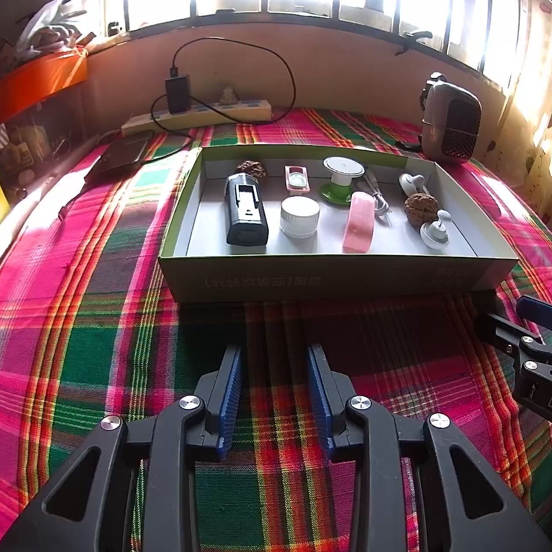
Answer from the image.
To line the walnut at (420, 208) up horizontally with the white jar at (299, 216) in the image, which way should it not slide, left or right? right
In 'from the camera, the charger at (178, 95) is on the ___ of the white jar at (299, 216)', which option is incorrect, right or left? right
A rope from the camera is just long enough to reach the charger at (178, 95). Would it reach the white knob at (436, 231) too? yes
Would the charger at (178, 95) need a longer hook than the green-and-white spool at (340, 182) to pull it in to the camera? yes
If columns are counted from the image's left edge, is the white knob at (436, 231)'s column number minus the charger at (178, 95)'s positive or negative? positive
